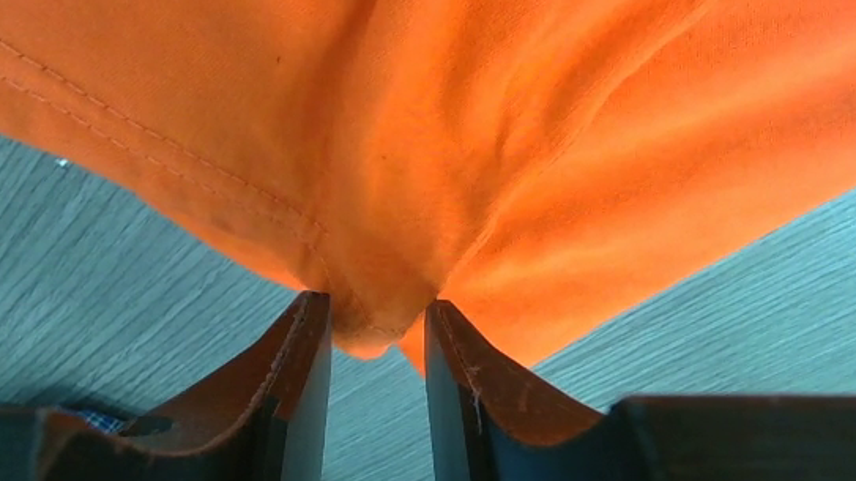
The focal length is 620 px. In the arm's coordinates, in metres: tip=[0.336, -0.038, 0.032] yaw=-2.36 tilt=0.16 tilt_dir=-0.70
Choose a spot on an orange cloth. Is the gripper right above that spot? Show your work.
Orange cloth: at (519, 84)
Going straight down, the gripper lands at: (375, 305)
Offset right in the picture ~ 0.028 m
Offset up in the picture ~ 0.052 m
Picture right, in the arm's axes = (cos(yaw), sin(yaw)) = (cos(-2.36), sin(-2.36)) = (-0.710, -0.704)
Picture up, in the arm's axes = (-sin(yaw), cos(yaw)) = (0.704, -0.710)
Move = offset right * picture right + offset up * picture up = 0.028 * (-0.710, -0.704) + 0.052 * (0.704, -0.710) = (0.017, -0.057) m
Target = tip + move = (0.336, -0.038) + (0.017, -0.057) = (0.353, -0.095) m
Length of the move = sqrt(0.017**2 + (-0.057)**2) = 0.059 m
Lined up (within 0.02 m)? 0.059 >= 0.02, so no
